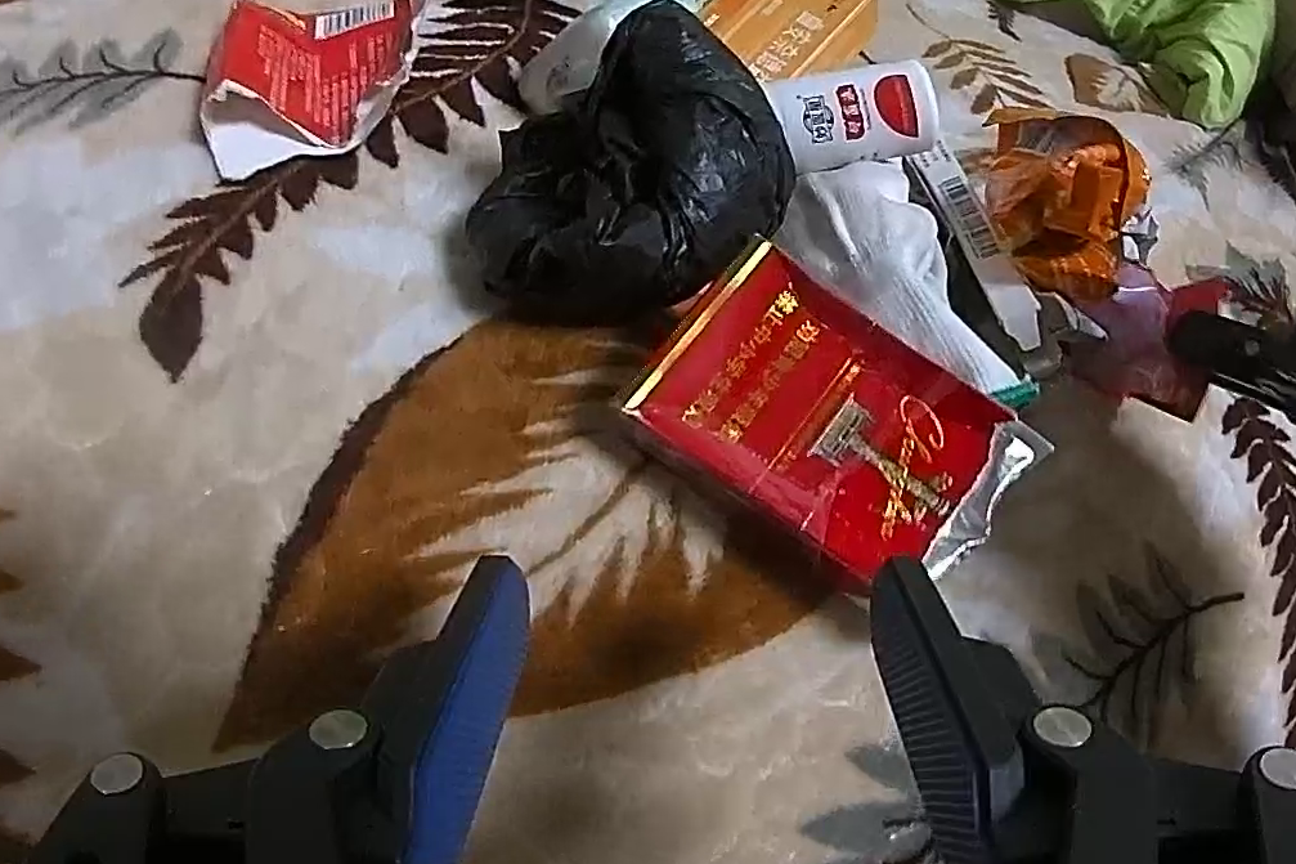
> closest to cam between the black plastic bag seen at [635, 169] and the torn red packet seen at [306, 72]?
the black plastic bag
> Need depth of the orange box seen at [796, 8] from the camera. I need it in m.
0.265 m
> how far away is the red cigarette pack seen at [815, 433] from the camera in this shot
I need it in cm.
17.2 cm
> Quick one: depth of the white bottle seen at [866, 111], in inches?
8.7 in
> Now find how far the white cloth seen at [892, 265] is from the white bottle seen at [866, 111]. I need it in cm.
5.2 cm
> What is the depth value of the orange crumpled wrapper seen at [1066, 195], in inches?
8.3 in
